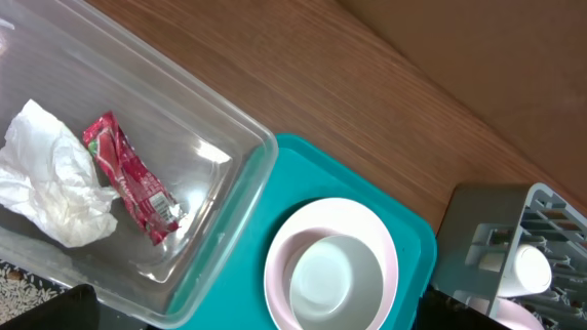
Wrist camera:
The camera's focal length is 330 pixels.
Horizontal alignment with the red wrapper at [152, 206] requires moving which way, left or right?

Left

Approach-axis distance from fingertips to the pink-white plate at [333, 216], please.

Approx. 28.6 cm

Tell me which way, left or right, the TCP should go for the pink-white plate at [333, 216].

Right

how far is the white napkin at [38, 178] off the gripper centerline, left or right?

19.1 cm left

If the end effector travels 11 cm straight along where it's pointed, does it stop short of the white napkin at [38, 178]? Answer yes or no.

Yes

